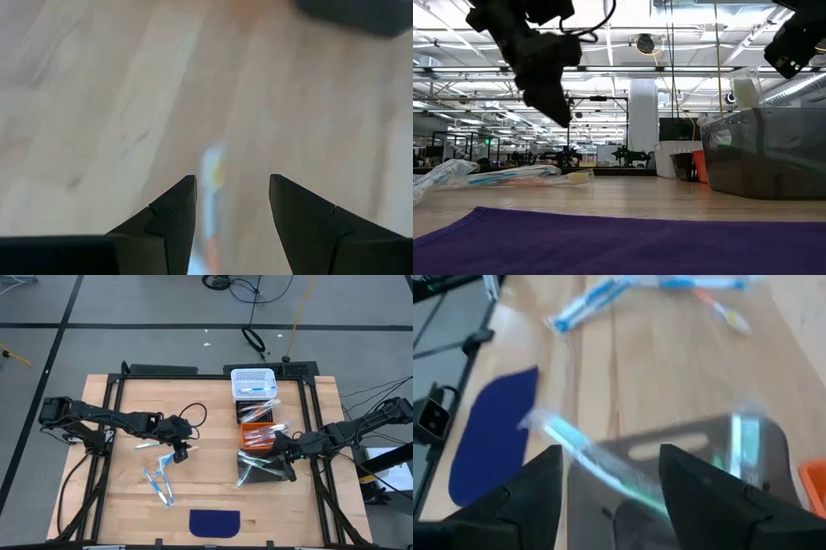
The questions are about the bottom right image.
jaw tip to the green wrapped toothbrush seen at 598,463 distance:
11.1 centimeters
